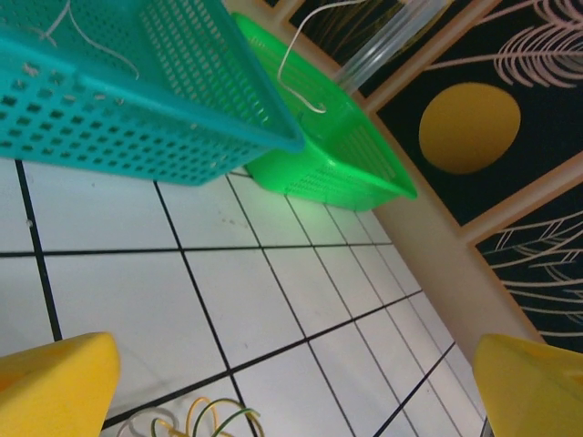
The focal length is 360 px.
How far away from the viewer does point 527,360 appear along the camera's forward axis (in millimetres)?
75

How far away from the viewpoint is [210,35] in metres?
0.383

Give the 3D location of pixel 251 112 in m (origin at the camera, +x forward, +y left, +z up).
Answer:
(0.342, 0.036, 0.103)

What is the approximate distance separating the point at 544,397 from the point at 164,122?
22.4 centimetres

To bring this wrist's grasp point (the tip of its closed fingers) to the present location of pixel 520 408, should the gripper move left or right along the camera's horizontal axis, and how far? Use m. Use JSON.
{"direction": "right", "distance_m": 0.049}

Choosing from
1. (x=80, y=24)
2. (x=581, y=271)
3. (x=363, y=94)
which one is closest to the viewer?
(x=80, y=24)

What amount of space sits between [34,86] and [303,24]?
0.584 m

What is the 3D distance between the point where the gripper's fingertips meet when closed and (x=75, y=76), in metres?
0.150

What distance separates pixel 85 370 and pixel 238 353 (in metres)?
0.196

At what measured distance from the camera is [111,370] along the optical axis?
0.091 meters

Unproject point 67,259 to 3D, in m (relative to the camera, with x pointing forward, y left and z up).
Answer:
(0.215, 0.133, -0.023)

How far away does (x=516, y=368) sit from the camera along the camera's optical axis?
0.078m

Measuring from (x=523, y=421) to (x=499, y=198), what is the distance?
2.214ft

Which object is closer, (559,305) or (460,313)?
(559,305)

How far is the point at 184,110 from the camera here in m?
0.201

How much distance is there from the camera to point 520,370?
77 millimetres

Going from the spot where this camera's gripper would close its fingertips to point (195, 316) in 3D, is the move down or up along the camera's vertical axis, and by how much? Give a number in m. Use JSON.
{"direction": "down", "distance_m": 0.035}

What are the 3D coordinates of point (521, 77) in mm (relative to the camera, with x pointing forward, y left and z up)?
(644, -419, 258)

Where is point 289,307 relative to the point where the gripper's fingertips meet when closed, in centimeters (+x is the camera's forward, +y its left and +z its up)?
(24.8, 0.2, -4.8)

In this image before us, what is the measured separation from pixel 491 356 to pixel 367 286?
415mm

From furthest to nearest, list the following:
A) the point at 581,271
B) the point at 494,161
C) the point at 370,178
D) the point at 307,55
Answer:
the point at 307,55 > the point at 494,161 > the point at 581,271 > the point at 370,178

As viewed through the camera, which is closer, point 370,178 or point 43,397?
point 43,397

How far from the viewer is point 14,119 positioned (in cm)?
18.9

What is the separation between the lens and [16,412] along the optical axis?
6.1 centimetres

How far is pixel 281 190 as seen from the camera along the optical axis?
0.447m

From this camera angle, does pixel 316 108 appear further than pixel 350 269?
Yes

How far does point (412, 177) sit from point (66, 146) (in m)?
0.658
